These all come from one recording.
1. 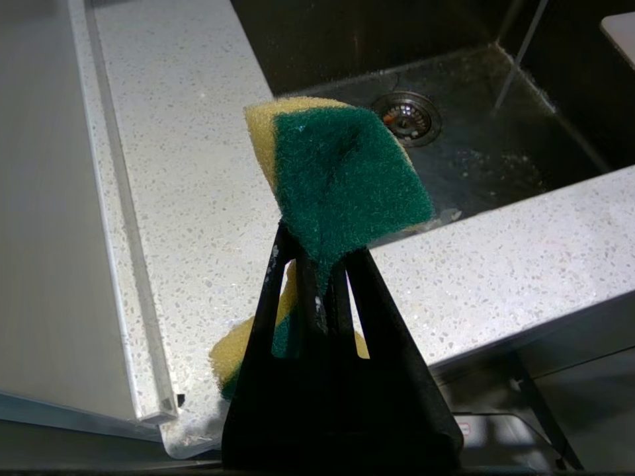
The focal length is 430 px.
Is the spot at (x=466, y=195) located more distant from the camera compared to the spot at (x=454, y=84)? No
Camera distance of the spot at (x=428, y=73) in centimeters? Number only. 78.0
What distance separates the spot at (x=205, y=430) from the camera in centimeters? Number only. 29.7
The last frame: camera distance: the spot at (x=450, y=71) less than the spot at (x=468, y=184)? No
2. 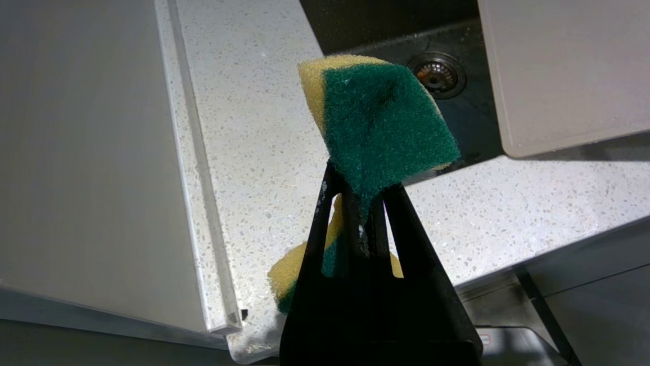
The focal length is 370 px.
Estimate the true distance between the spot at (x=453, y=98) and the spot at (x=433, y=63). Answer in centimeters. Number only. 9.0
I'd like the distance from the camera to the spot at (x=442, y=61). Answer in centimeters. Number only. 72.5
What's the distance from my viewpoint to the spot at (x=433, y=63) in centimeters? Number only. 72.1
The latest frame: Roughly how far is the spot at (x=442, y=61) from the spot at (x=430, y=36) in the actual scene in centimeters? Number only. 6.6
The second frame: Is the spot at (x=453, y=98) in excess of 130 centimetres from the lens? No
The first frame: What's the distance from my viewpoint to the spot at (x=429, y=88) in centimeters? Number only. 76.6
